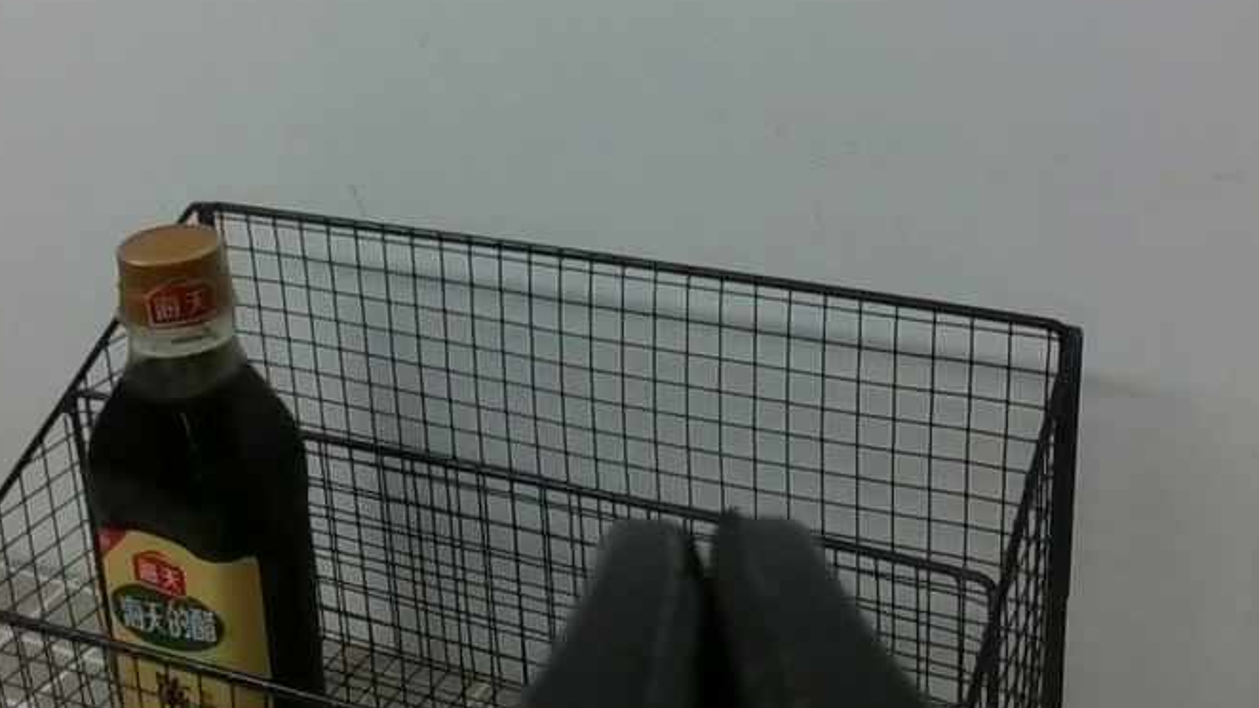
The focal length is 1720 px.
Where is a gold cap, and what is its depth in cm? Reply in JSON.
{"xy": [168, 261], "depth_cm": 55.3}
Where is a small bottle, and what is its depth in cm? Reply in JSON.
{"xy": [194, 442], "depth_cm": 56.1}
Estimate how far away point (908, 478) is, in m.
0.67
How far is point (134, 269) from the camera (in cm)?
55.3
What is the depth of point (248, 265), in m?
0.79
